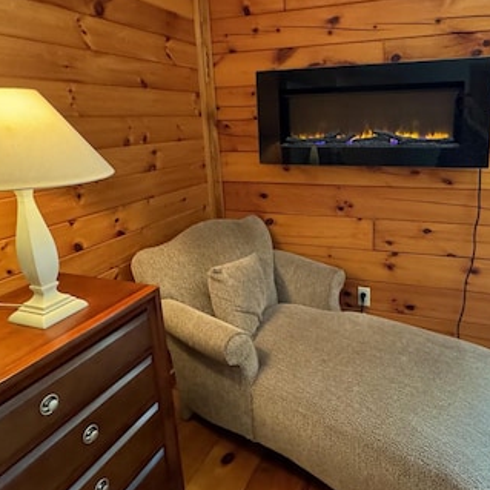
What depth would a depth sensor at the camera report for the black power cord?
1) 2.40 meters
2) 3.85 meters
3) 1.50 meters
1
